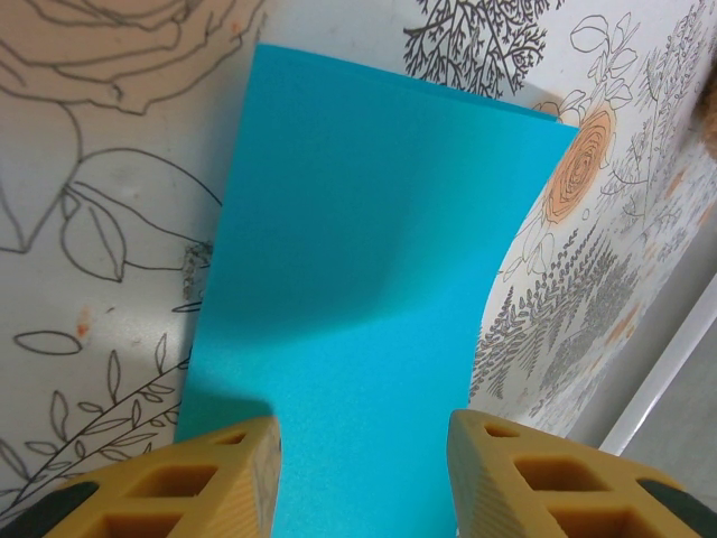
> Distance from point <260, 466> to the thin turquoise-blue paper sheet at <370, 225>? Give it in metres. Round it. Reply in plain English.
Close to 0.05 meters.
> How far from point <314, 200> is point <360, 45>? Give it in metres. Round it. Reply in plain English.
Around 0.02 meters, point to point.
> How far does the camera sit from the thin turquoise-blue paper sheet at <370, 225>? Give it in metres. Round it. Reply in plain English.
I'd say 0.08 meters.
